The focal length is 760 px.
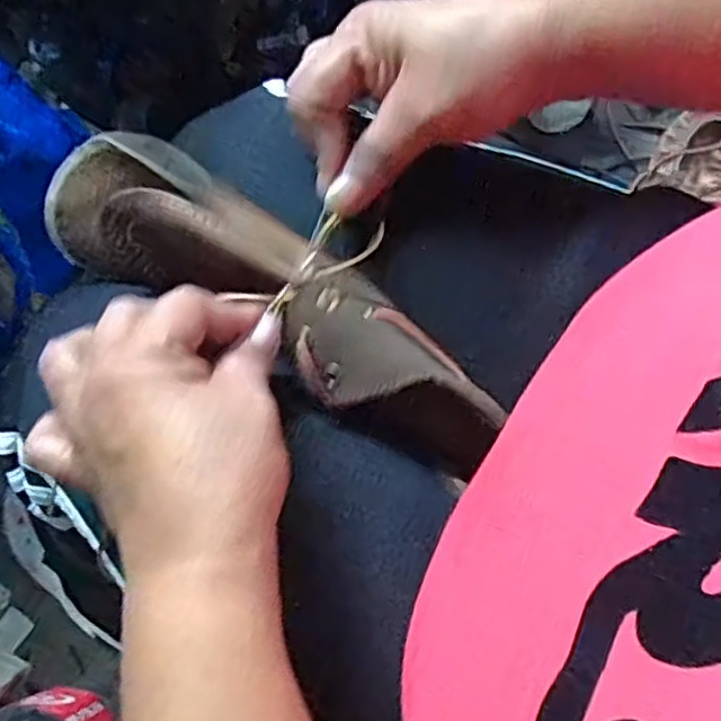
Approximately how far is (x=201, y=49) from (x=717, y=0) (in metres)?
0.605

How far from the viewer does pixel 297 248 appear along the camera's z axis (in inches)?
13.04

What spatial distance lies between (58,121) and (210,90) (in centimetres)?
16.1

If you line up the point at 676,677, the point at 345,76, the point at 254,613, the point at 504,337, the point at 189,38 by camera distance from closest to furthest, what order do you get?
1. the point at 676,677
2. the point at 254,613
3. the point at 345,76
4. the point at 504,337
5. the point at 189,38

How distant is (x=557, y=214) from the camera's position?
33.9cm

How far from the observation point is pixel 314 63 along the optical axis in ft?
1.010

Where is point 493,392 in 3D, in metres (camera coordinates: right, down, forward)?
(0.060, 0.014, 0.338)

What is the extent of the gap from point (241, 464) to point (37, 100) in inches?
24.41

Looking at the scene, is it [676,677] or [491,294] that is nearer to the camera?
[676,677]

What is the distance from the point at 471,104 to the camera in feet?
0.941

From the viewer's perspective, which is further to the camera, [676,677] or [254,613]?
[254,613]

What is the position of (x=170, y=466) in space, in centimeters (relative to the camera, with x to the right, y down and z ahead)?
(-6.1, 3.4, 24.5)

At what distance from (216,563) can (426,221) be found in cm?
17.7

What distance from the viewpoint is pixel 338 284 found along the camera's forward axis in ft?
1.060

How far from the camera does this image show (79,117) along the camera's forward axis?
0.828 m

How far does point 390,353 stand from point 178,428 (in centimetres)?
10.4

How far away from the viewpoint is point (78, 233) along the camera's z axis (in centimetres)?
36.0

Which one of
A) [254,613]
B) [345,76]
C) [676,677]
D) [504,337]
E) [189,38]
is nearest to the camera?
[676,677]

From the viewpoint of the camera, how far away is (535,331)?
1.108ft

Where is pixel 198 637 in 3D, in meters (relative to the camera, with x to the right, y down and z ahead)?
(-0.047, 0.081, 0.223)

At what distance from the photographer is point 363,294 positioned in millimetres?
328

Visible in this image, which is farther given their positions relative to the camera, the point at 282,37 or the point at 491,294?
the point at 282,37

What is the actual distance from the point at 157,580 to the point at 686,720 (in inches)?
6.21
